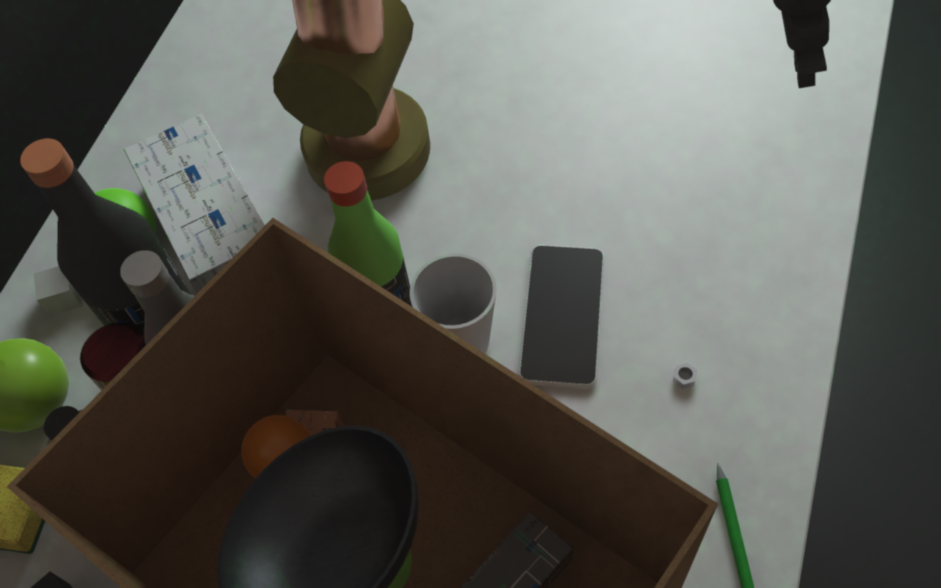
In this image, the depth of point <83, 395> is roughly 95cm.
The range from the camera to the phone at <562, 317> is 95cm.
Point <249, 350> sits 83cm from the camera.
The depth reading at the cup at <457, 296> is 93cm.
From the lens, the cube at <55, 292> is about 97cm away.
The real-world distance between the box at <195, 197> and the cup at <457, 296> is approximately 27cm.
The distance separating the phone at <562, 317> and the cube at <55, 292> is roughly 48cm.
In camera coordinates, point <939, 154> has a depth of 183cm.
